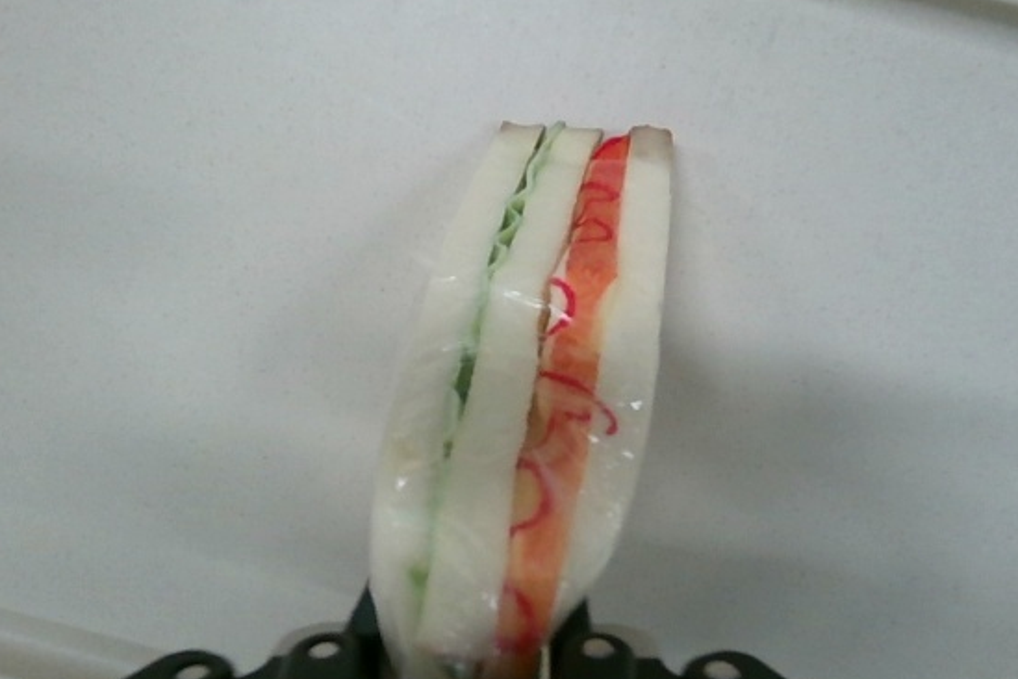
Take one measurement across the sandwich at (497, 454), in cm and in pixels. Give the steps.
Real span ≈ 4.8 cm
Edges: (387, 430), (635, 484)
Span in pixels = sqrt((635 - 387)^2 + (484 - 430)^2) = 254 px
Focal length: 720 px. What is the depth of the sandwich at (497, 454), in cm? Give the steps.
Distance from the camera = focal length * real span / span in pixels = 720 * 4.8 / 254 = 13.6 cm
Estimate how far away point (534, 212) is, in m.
0.170
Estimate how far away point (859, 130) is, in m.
0.189
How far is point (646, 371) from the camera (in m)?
0.148
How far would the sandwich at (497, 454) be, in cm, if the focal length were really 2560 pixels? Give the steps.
Distance from the camera = focal length * real span / span in pixels = 2560 * 4.8 / 254 = 48.4 cm
